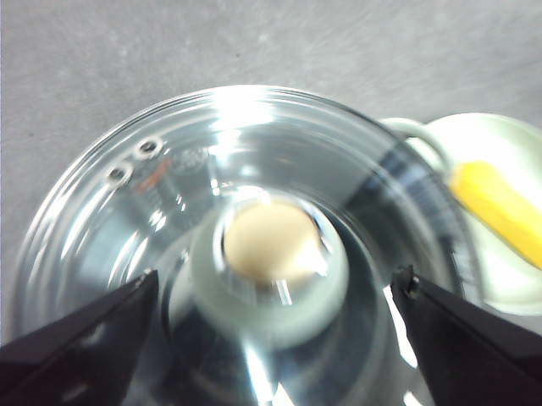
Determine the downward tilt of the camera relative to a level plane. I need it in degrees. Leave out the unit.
66
